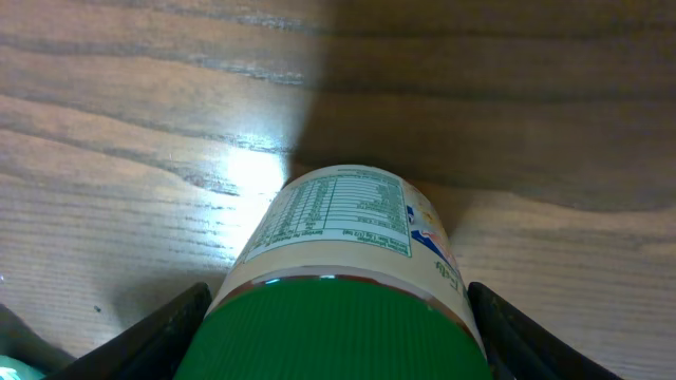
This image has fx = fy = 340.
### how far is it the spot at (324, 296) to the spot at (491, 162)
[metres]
0.078 m

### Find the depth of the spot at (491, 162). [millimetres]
113 mm

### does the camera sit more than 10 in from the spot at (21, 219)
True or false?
False

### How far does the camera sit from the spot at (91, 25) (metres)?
0.110 m

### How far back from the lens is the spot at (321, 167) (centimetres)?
12.1 cm

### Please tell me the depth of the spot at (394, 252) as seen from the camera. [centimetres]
7.6 cm

